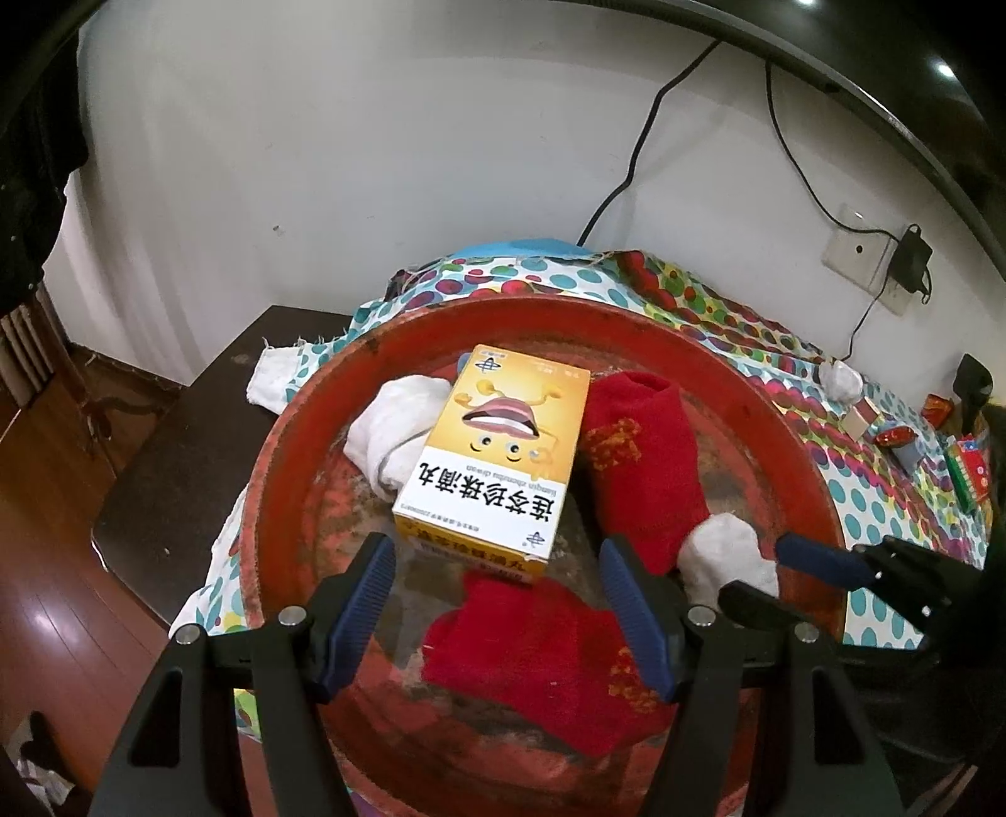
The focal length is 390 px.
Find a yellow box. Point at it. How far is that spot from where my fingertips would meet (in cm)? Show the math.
Where the fingertips would meet: at (495, 534), depth ≈ 13.1 cm
Yellow box: at (483, 494), depth ≈ 12.0 cm
Ahead = object depth − fingertip depth = 12.0 − 13.1 = -1.1 cm
Right of the fingertips ≈ -0.4 cm
Down from the fingertips ≈ -1.6 cm
Distance = √(ahead² + right² + down²) = √((-1.1)² + (-0.4)² + (-1.6)²) = 2.0 cm
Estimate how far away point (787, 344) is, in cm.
36.4
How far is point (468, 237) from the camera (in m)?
0.423
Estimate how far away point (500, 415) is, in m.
0.139
